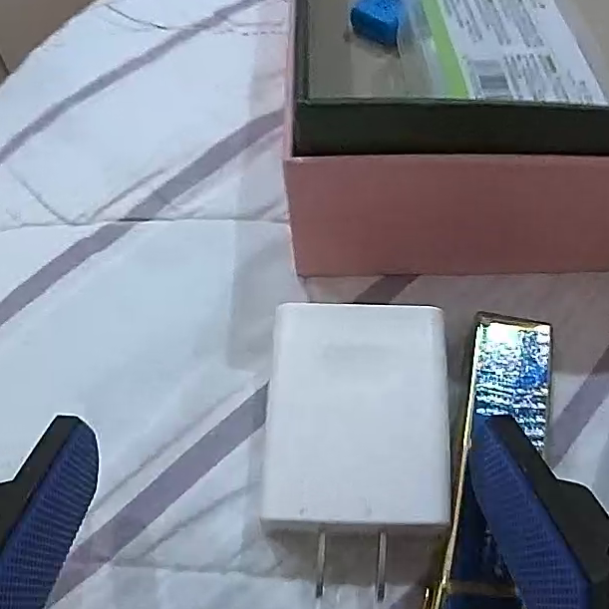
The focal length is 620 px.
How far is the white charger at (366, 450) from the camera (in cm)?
12.5
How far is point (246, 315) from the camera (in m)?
0.156
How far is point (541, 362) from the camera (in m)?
0.131
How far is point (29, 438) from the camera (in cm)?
14.0
